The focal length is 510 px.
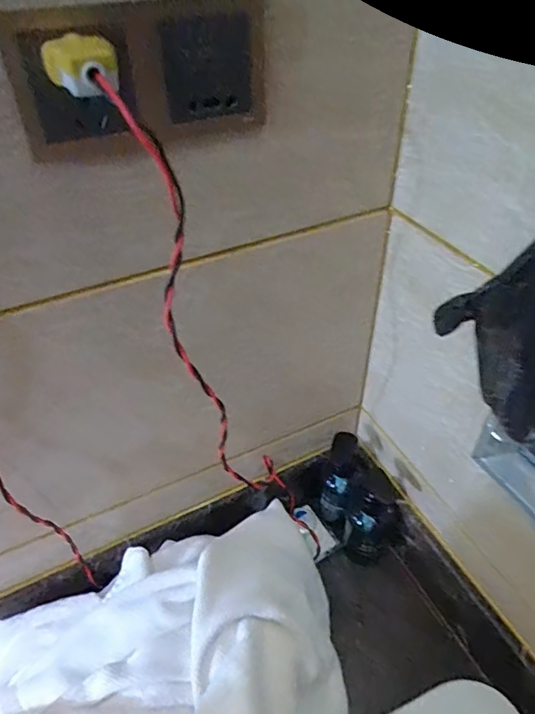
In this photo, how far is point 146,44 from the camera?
32.5cm

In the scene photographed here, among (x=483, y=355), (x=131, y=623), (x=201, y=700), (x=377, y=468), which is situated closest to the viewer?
(x=483, y=355)

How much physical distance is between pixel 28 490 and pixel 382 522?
1.436 ft

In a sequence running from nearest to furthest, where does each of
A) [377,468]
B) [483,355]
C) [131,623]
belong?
[483,355], [131,623], [377,468]

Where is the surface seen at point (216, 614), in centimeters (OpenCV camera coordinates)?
(-5.1, 25.7, 50.6)

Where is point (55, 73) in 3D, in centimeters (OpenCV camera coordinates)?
(-12.4, -16.6, 29.7)

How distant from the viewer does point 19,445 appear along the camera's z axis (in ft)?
1.62

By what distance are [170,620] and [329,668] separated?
19.7 cm

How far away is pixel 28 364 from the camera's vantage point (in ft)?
1.45

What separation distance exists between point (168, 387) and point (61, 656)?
30.3 cm

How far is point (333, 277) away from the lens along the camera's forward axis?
54.5 cm

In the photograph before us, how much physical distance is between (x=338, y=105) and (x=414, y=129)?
74 millimetres

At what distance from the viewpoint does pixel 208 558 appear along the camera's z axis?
559 mm

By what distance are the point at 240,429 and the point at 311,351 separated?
13.0cm

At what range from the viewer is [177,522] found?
2.151 ft

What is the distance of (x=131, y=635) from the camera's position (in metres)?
0.51

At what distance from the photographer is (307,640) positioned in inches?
20.63

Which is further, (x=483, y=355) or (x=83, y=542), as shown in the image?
(x=83, y=542)

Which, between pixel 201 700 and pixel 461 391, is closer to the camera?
pixel 201 700

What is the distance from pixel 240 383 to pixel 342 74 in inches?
12.52

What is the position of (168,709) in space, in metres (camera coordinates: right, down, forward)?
(-0.091, 0.324, 0.466)

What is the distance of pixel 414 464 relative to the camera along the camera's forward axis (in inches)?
25.11

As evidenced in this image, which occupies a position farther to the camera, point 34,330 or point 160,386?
point 160,386
